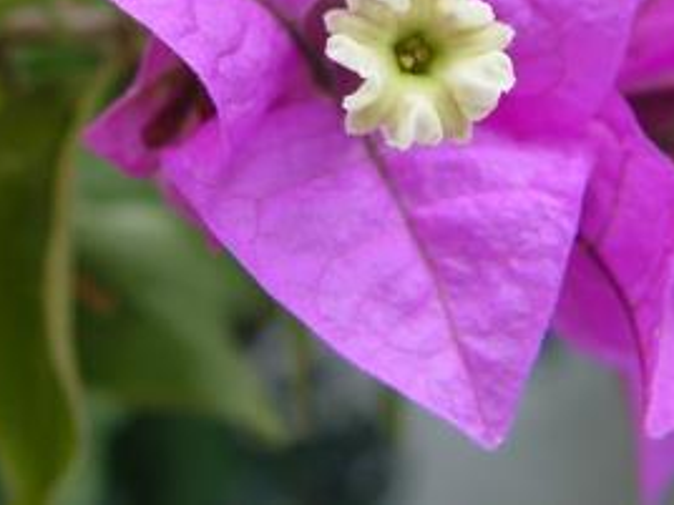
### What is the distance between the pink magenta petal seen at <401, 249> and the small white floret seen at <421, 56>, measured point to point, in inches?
Best guess: 0.4 inches.

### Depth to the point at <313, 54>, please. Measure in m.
It's roughly 0.133 metres from the lens.

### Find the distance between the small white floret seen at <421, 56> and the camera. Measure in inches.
About 4.9 inches from the camera.

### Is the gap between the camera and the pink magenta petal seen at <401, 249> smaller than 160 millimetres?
Yes.

